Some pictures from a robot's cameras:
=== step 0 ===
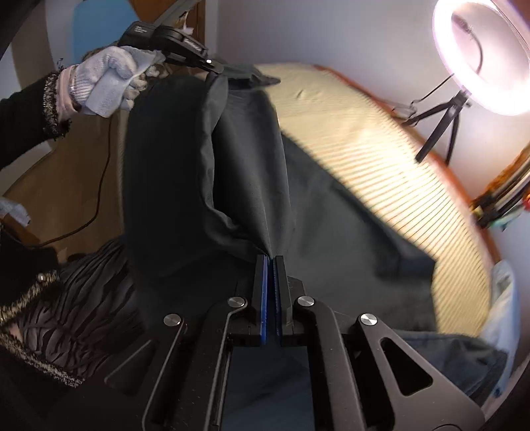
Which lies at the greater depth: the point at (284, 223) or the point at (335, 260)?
point at (335, 260)
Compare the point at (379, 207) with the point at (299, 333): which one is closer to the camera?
point at (299, 333)
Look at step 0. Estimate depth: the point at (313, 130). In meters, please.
0.303
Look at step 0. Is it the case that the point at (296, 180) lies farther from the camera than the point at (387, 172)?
no
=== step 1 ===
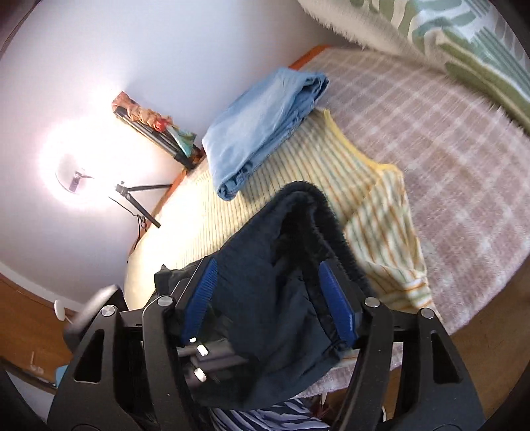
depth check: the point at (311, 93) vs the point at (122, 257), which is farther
point at (122, 257)
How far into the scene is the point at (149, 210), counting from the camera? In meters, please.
0.726
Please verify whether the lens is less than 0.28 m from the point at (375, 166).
yes
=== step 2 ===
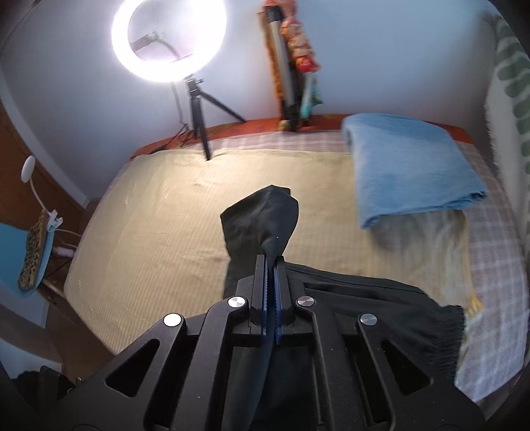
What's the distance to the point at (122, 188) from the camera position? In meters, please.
0.523
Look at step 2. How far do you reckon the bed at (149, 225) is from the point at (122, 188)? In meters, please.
0.253
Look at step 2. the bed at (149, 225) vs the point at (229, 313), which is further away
bed at (149, 225)
